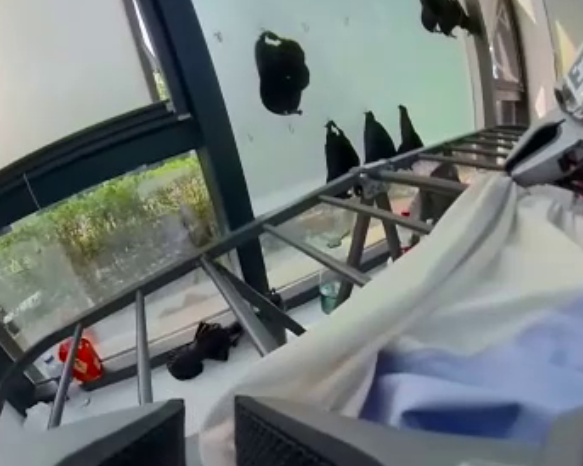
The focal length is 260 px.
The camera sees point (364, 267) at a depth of 43.4 in.
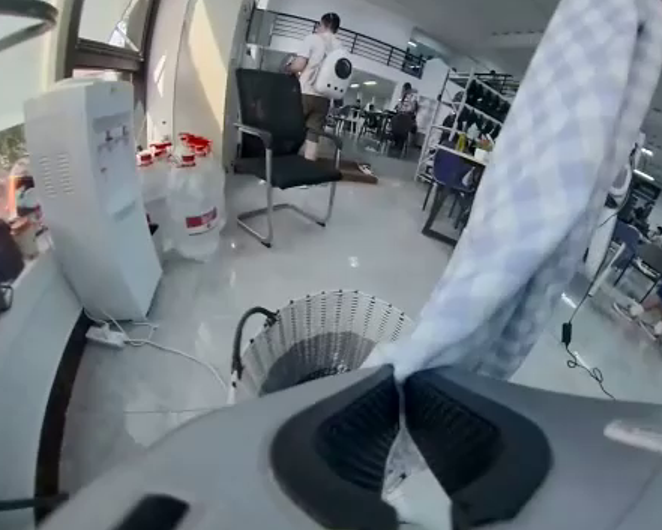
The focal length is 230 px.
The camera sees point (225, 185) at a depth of 82.4 in.
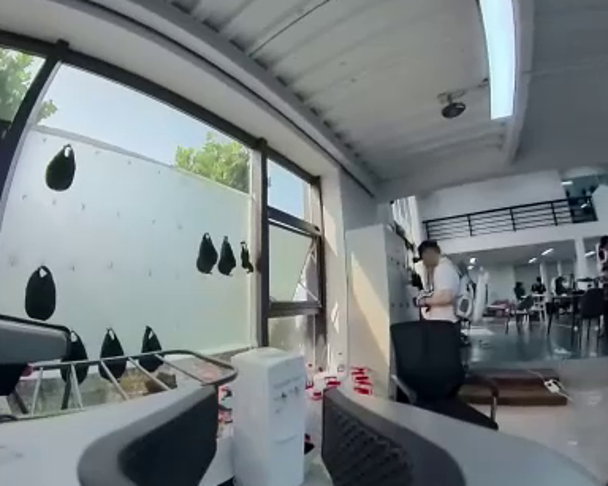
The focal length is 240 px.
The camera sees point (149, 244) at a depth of 47.2 in.
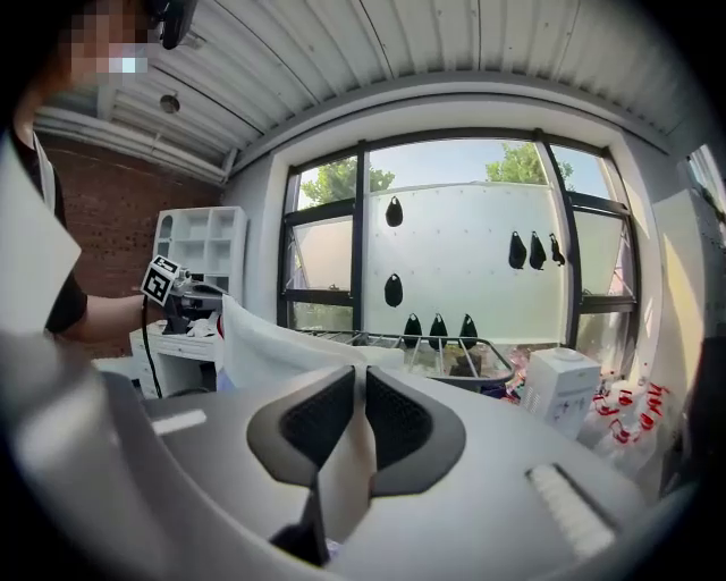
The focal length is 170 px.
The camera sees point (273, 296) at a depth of 66.0 in.
